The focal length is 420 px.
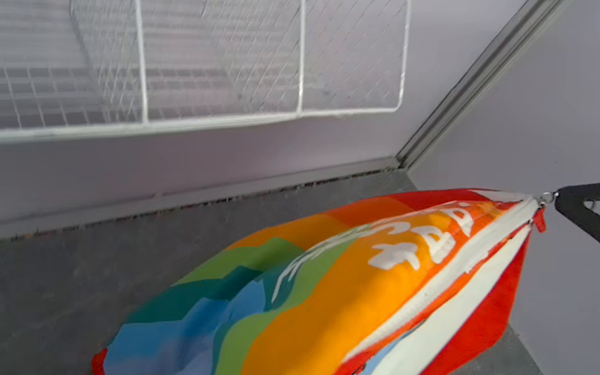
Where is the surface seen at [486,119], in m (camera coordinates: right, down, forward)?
(0.324, -0.110, 0.776)

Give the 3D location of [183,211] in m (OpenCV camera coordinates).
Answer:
(-0.162, 0.032, 0.568)

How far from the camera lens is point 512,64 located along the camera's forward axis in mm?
732

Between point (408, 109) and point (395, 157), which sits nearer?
point (408, 109)

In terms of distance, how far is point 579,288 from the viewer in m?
0.689

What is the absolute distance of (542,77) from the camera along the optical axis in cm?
70.4

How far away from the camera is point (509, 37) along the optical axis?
713 mm

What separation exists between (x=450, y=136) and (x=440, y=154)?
0.037 m

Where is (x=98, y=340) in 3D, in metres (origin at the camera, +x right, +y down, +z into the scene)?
(-0.215, 0.153, 0.427)

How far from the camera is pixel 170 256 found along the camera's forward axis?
0.521 metres

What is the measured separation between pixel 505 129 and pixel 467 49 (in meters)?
0.148

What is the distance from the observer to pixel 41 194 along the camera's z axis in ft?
1.537

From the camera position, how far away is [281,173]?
27.79 inches

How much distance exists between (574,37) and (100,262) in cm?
72.4

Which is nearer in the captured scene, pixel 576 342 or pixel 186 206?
pixel 186 206

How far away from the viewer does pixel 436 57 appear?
68.2 centimetres

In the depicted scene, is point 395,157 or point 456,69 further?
point 395,157

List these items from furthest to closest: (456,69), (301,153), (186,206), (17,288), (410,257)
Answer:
(456,69) > (301,153) > (186,206) > (17,288) > (410,257)

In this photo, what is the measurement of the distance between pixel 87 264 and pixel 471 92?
666 mm

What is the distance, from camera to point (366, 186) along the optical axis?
30.42 inches

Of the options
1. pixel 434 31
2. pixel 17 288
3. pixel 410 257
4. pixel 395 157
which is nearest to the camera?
pixel 410 257

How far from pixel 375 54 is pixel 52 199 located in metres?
0.452

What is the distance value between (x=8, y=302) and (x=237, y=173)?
1.110 feet
